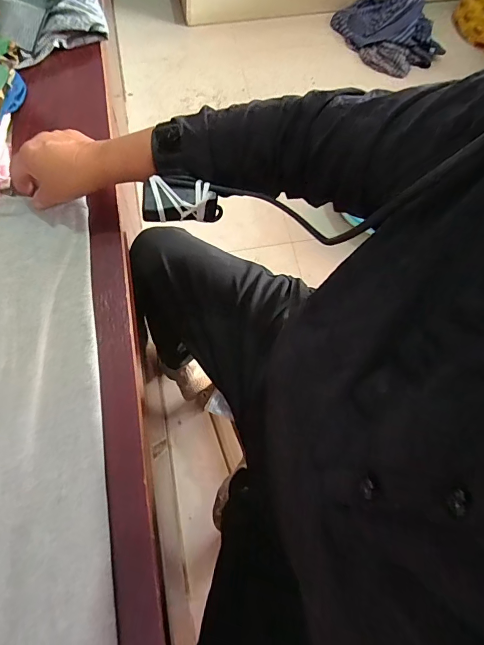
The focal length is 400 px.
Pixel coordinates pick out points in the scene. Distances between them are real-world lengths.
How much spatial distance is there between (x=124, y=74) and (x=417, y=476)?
59.83 inches

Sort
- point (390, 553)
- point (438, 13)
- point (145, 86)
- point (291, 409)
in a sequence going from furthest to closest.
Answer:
point (438, 13)
point (145, 86)
point (291, 409)
point (390, 553)

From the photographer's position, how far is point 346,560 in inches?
9.09

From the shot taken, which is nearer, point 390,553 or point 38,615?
point 390,553

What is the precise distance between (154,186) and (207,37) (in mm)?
1419

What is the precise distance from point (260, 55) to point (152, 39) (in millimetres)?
422

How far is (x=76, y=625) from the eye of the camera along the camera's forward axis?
33.6 centimetres

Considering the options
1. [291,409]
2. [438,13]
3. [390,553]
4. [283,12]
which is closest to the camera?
[390,553]

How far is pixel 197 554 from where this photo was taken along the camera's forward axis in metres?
0.994

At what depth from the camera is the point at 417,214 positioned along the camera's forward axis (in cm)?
21.2

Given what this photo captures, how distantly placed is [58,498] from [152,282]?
0.332 metres

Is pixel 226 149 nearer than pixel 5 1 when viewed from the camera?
Yes

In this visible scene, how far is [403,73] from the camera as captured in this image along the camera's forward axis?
1.516m

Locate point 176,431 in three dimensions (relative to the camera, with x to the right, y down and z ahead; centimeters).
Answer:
(-17.1, 26.2, 104.5)

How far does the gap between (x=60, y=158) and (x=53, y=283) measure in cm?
12.5

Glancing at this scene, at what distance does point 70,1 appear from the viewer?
17.70 inches

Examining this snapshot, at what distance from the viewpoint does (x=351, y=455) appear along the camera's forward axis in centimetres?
23.6

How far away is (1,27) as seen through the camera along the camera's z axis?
42.0 centimetres

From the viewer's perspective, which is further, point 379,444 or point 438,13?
point 438,13

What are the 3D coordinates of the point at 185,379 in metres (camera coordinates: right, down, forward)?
(-0.130, 0.117, 0.905)

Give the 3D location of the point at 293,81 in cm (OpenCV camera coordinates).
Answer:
(20.0, -95.1, 145.7)

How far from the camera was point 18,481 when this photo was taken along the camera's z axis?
345 mm

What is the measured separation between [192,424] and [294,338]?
2.668 ft
